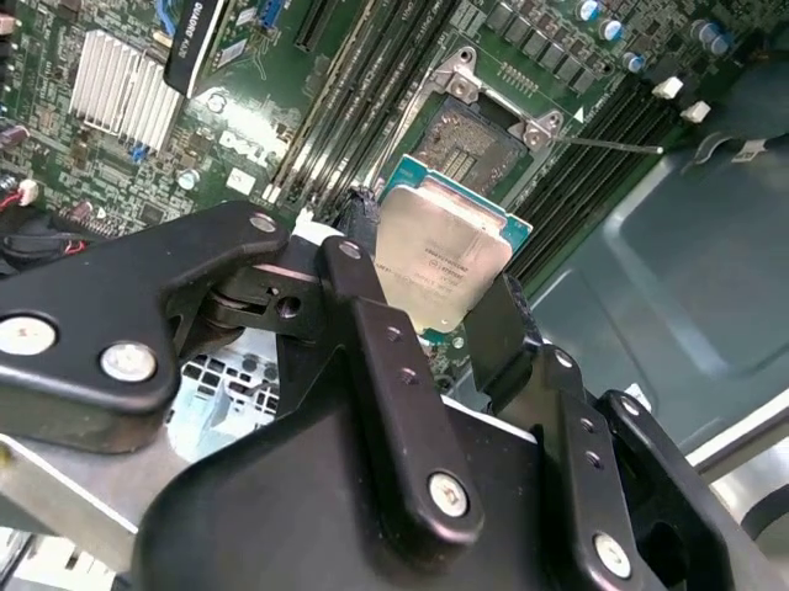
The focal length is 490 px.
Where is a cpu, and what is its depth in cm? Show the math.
Position in the image: (444, 253)
Opposite edges: (379, 222), (490, 286)
Span in the image = √((490 - 379)² + (286 - 222)²) = 128 px
Actual span ≈ 4.2 cm
Distance from the camera = focal length · actual span / span in the image = 490 · 4.2 / 128 = 16.1 cm
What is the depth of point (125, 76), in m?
0.227
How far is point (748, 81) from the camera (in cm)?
23.1
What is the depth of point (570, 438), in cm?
8.9
